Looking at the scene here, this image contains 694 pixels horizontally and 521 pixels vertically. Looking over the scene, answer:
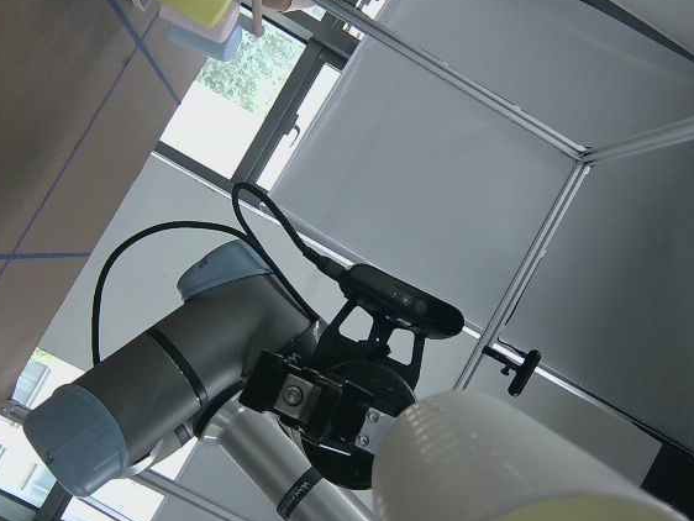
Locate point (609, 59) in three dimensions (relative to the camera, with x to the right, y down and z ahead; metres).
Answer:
(1.303, -0.998, 2.846)

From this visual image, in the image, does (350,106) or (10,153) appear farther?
(350,106)

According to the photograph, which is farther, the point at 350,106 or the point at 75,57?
the point at 350,106

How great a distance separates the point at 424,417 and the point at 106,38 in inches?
31.95

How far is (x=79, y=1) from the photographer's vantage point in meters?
0.684

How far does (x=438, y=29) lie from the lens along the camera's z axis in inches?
108.37

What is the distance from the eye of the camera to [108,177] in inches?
43.92

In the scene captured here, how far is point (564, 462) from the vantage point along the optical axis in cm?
13.4

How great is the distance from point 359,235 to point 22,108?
1981 mm

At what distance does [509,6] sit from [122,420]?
290.0 centimetres

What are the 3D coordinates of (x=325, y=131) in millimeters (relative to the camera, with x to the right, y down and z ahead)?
(-99, -590, 2614)

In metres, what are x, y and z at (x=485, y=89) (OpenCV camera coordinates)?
(0.336, -0.415, 1.389)

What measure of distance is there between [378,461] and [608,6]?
3.254 m

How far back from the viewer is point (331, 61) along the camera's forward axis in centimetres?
278.8

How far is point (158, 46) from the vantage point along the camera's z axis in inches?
39.09

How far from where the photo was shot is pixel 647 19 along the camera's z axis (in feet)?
9.247

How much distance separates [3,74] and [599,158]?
1.229 m

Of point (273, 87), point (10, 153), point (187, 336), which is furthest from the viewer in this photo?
point (273, 87)

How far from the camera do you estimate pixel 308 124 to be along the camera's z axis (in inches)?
109.27

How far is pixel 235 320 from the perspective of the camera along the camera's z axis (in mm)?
482

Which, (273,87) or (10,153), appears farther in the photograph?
(273,87)

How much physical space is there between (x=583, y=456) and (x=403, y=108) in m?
2.640

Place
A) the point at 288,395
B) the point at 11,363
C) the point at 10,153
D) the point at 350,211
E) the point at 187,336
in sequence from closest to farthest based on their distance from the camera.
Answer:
1. the point at 288,395
2. the point at 187,336
3. the point at 10,153
4. the point at 11,363
5. the point at 350,211
